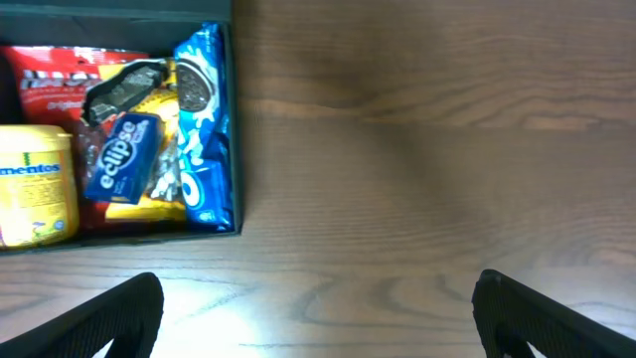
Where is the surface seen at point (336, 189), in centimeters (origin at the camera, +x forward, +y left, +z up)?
(36.4, -2.4, -1.4)

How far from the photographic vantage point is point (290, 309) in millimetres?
348

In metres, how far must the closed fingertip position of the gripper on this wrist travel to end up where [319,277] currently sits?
0.272

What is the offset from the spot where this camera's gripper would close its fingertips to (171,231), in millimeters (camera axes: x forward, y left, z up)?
(192, 128, -13)

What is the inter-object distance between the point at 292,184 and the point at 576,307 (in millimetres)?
408

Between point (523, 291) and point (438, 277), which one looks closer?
point (523, 291)

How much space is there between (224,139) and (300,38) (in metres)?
0.165

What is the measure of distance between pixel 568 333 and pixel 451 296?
36.4 cm

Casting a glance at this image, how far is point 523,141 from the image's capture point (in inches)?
16.34

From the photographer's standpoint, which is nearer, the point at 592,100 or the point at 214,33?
the point at 214,33

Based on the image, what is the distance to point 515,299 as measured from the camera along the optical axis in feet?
0.248

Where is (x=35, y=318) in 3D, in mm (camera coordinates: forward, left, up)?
(301, 263, -133)

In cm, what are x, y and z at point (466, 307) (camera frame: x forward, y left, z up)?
(38.9, -18.4, -15.8)

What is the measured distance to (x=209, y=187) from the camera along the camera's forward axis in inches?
10.48

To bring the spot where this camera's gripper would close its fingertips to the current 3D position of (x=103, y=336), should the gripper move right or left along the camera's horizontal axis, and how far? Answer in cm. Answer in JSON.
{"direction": "left", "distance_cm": 4.6}

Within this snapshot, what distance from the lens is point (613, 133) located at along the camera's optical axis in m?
0.443

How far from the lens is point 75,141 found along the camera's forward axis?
27.2 cm

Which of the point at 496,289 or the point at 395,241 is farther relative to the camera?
the point at 395,241

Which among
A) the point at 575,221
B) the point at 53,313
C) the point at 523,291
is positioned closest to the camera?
the point at 523,291

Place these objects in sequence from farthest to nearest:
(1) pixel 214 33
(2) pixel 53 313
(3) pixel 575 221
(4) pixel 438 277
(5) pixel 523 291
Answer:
(3) pixel 575 221, (4) pixel 438 277, (2) pixel 53 313, (1) pixel 214 33, (5) pixel 523 291

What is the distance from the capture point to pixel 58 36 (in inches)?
10.54

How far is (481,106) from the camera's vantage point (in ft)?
1.330

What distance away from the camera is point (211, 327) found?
33.1 centimetres

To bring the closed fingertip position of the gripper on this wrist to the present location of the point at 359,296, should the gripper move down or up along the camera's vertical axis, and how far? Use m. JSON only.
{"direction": "down", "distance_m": 0.100}

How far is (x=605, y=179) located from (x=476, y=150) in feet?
0.667

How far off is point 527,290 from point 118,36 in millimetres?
332

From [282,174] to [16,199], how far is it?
22.0 cm
